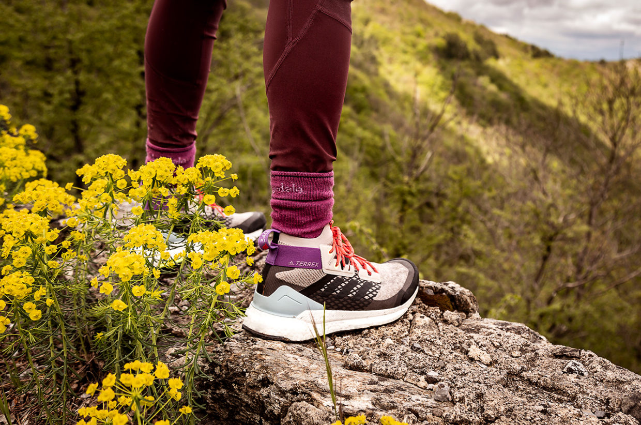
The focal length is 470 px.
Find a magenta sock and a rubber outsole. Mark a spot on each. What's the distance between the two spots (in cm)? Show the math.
Magenta sock: at (301, 202), depth ≈ 75.2 cm
Rubber outsole: at (315, 317), depth ≈ 79.3 cm
Gap across the image ≈ 19.3 cm
Depth gap = 79.3 − 75.2 = 4.1 cm
Straight-line distance = √(gap across the image² + depth gap²) = √(19.3² + 4.1²) = 19.7 cm
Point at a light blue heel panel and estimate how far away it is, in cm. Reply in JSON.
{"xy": [285, 302], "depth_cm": 77.8}
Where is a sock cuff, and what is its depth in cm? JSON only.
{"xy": [302, 186], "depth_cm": 74.3}
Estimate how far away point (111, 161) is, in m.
0.703
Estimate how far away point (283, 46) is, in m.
0.719
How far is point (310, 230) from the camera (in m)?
0.778
